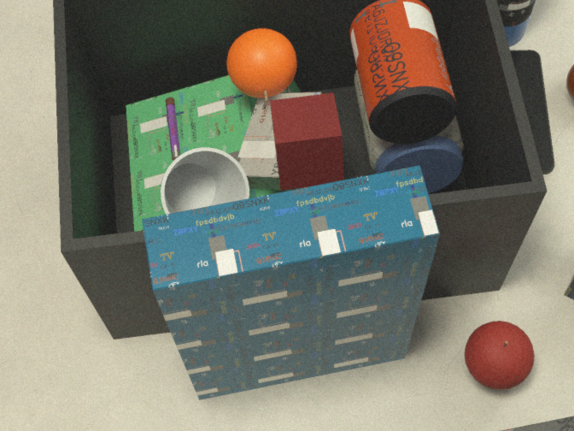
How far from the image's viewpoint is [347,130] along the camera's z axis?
104.8cm

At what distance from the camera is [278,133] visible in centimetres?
81.2

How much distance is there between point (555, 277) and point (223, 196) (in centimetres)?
34.0

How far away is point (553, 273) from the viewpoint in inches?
38.50

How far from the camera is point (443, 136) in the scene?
874mm

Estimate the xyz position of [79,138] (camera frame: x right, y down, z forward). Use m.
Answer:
(-0.179, -0.067, 0.855)

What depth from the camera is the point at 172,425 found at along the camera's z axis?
92.4 centimetres

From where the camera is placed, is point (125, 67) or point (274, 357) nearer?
point (274, 357)

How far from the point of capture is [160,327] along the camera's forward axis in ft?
3.107

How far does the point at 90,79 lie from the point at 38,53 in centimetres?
17.6

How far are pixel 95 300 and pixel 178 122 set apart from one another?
0.208 meters

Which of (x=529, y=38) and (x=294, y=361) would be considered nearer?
(x=294, y=361)

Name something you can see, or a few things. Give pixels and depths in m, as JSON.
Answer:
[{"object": "cup", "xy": [202, 180], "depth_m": 0.916}, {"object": "block", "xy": [307, 141], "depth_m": 0.806}, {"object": "box", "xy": [294, 280], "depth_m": 0.701}]

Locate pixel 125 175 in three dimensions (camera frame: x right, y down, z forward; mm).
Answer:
(-168, -42, 1033)

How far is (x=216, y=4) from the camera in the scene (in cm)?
91.3

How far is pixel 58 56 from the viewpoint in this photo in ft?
2.747

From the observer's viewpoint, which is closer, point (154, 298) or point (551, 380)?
point (154, 298)

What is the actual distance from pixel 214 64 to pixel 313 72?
107 mm
